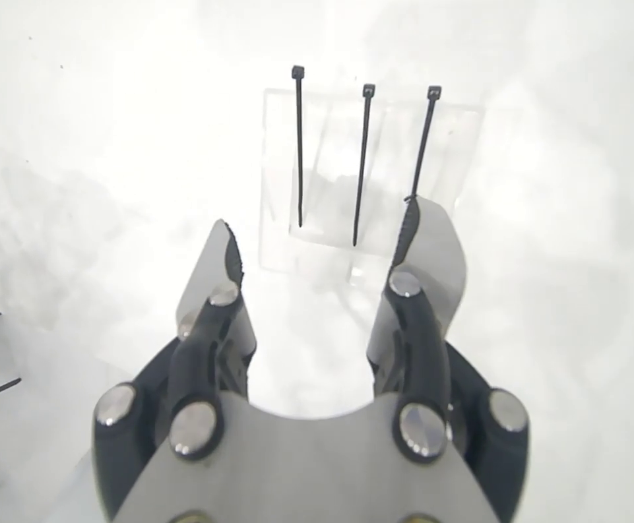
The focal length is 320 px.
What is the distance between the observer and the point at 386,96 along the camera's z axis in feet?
0.48

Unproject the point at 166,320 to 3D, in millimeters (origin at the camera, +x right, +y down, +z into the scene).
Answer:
(-130, 50, 266)

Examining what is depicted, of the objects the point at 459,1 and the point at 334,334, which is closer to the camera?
the point at 459,1

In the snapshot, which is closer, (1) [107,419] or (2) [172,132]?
(1) [107,419]

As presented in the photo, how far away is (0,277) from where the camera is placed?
1.011 ft

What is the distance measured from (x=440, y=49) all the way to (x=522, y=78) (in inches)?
1.59

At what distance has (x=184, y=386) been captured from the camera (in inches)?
2.72

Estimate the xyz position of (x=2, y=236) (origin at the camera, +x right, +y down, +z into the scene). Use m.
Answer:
(-0.299, -0.025, 0.279)

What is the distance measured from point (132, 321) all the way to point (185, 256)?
0.335ft

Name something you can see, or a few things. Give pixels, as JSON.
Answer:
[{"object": "outer tie", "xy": [423, 145]}, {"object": "small clear plate", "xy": [465, 143]}]

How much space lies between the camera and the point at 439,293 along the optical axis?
0.251ft

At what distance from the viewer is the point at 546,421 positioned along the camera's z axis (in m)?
0.21

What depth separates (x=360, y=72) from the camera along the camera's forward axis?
14.4 cm

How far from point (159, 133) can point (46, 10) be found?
10.4cm

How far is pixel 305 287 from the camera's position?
8.35 inches

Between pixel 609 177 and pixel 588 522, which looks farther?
pixel 588 522

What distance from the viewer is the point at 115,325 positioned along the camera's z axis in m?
0.29

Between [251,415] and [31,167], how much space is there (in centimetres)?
29.4
